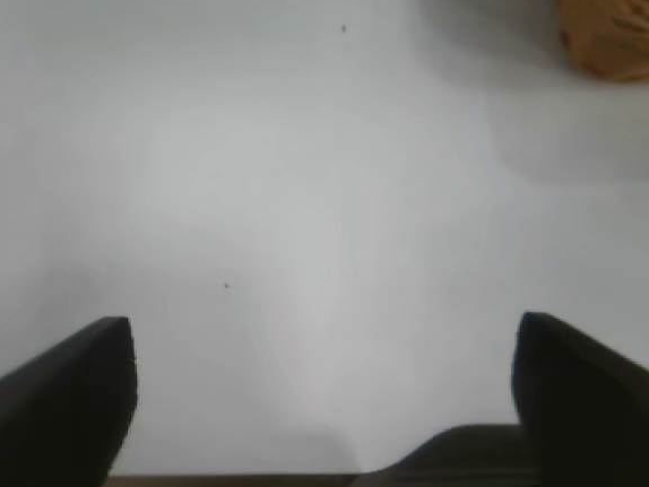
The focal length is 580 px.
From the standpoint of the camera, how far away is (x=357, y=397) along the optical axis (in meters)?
0.307

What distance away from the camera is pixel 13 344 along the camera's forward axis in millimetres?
301

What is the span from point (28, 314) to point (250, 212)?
0.408ft

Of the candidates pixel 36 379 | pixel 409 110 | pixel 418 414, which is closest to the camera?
pixel 36 379

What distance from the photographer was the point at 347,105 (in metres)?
0.341

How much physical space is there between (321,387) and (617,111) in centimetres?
24.1

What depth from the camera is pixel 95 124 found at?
0.328 meters

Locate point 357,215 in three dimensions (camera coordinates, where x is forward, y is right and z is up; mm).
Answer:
(327, 19, 16)

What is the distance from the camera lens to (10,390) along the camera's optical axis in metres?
0.088

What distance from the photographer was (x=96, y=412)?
106 millimetres

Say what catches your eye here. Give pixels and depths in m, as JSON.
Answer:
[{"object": "basket", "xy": [624, 31], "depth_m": 0.264}]

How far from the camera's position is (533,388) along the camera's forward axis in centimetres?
11.5

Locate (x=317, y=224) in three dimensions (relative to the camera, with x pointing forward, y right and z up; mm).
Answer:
(325, -4, 11)

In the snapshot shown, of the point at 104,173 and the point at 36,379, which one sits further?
the point at 104,173

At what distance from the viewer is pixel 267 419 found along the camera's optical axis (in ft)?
0.988

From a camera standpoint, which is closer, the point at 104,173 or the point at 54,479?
the point at 54,479

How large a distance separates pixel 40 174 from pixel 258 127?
4.75 inches

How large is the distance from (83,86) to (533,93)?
0.263 metres
